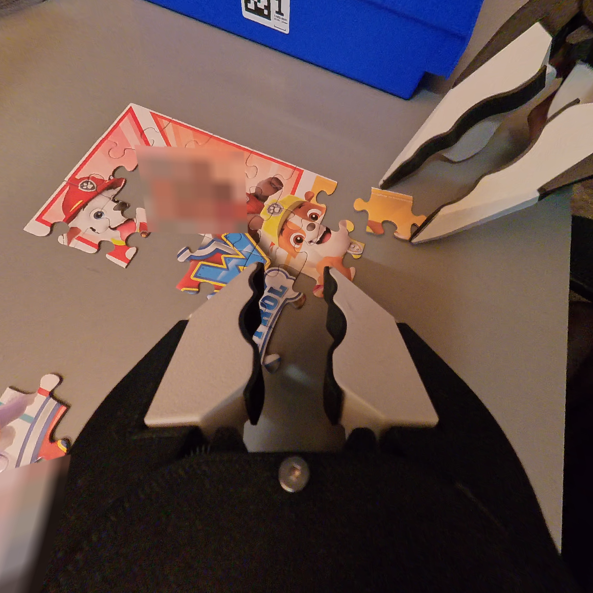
Input: Is the blue box near [358, 26] nearer than 13 centimeters to the camera or not? Return a boolean.
Output: False
Input: From the viewpoint of this shot, is the part-built cartoon puzzle near [97, 199] under 12 centimeters away? Return a boolean.
Output: False
Input: In this picture, how far from the camera is pixel [69, 54]? No need to be exact. Tell me briefly.
Output: 21 centimeters from the camera.
